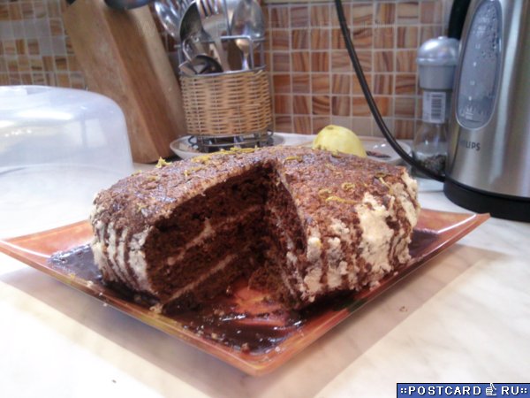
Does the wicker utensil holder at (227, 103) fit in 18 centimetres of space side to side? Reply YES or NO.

YES

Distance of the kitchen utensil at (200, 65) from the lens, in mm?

Roughly 905 millimetres from the viewpoint.

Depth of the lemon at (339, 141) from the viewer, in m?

That's 0.865 metres.

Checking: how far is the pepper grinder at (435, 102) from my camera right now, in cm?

That's 85.3 centimetres.

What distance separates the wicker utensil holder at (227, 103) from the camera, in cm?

Close to 90.4 centimetres.

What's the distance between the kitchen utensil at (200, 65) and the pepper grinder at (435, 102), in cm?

28.1 centimetres

